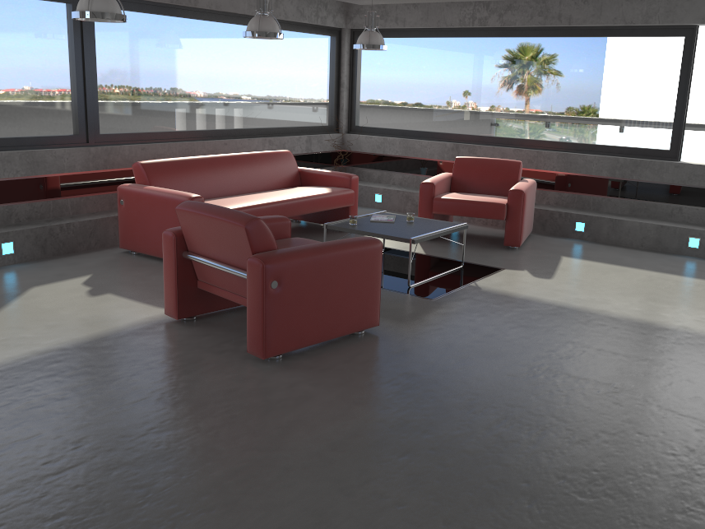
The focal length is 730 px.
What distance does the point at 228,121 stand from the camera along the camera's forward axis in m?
9.11

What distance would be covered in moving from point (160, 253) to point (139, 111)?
2045mm

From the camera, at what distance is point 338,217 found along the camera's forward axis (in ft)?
28.2

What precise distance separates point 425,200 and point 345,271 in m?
3.54

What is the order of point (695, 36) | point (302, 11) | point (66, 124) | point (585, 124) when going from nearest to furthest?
point (66, 124)
point (695, 36)
point (585, 124)
point (302, 11)

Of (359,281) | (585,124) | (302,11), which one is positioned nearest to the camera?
(359,281)

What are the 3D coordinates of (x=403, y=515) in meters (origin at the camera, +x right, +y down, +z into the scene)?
(0.21, 1.02, 2.95)

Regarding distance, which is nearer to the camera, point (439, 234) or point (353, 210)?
point (439, 234)

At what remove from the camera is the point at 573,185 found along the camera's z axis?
8.91 metres

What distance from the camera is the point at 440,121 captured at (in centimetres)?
1004

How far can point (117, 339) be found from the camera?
4833mm

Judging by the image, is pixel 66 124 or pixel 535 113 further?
pixel 535 113

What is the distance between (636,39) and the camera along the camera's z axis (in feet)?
27.5

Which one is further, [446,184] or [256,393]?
[446,184]

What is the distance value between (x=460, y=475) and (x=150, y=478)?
4.47ft

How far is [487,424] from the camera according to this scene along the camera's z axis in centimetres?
377

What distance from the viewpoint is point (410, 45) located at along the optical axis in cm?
1011

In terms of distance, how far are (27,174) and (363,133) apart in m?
5.10

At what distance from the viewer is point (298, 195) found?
7714 millimetres

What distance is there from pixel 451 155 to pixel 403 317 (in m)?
4.85

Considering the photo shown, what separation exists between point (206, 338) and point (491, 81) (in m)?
6.11

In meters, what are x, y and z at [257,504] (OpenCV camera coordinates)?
(-0.39, 0.98, 3.00)

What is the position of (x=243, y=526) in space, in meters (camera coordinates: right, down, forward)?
(-0.42, 1.02, 2.86)
